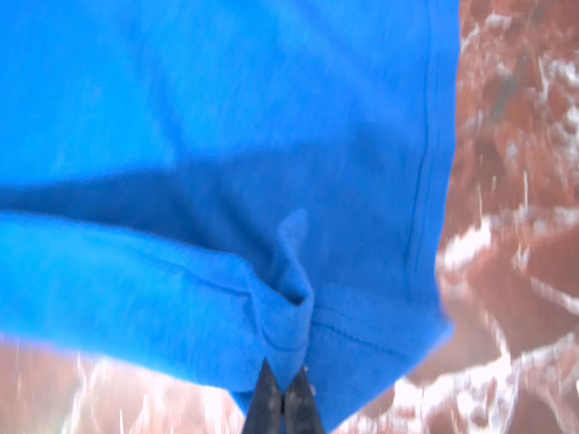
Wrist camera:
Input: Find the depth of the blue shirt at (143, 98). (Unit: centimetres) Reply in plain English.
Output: 16.9 cm or so.
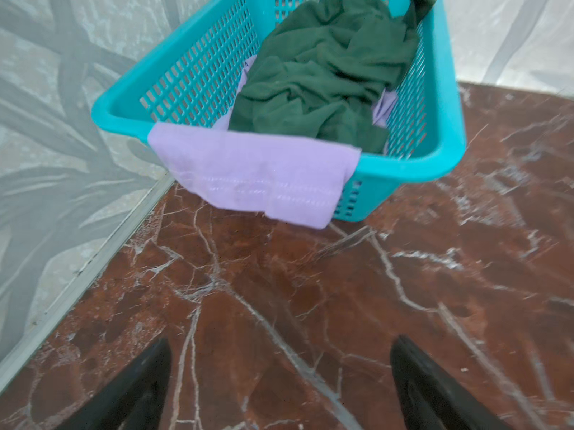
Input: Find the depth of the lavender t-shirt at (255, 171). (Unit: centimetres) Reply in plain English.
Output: 14.2 cm or so.
